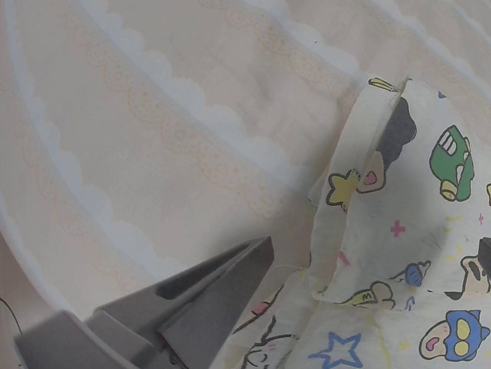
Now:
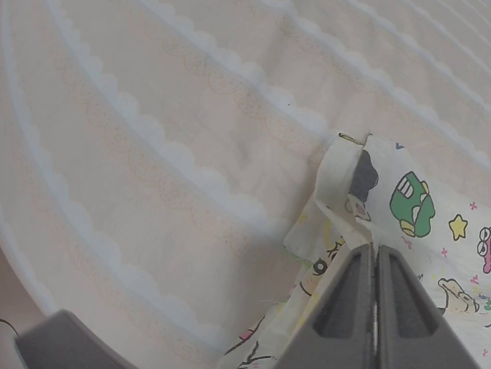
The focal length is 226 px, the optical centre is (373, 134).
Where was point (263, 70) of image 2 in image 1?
[287, 6]
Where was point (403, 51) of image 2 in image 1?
[435, 2]
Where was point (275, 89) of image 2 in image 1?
[300, 26]
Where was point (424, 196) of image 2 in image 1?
[467, 154]
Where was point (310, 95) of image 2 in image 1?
[339, 34]
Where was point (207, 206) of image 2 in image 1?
[217, 151]
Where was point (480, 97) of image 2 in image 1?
out of view
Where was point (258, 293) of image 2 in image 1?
[276, 256]
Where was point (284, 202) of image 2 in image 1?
[310, 148]
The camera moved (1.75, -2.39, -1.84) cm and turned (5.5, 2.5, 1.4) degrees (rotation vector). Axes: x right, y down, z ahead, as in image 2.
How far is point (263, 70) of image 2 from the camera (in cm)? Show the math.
Same point in image 1: (287, 6)
Lens distortion: too large to triangulate
Depth by eye ≈ 16.2 cm
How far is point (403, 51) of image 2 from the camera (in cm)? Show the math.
Same point in image 1: (435, 2)
Lens distortion: too large to triangulate
Depth by eye ≈ 24.0 cm
